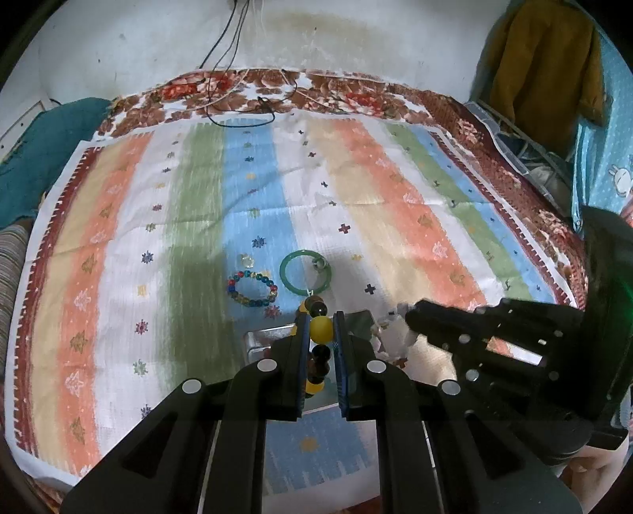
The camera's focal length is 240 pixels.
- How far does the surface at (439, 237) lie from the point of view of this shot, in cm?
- 45.2 centimeters
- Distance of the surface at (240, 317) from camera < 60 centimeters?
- Yep
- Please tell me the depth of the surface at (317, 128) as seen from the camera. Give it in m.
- 0.602 meters
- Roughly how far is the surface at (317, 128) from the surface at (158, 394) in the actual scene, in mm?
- 680 millimeters
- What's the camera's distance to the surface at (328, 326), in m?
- 0.114 meters
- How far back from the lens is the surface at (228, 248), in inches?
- 13.9 inches
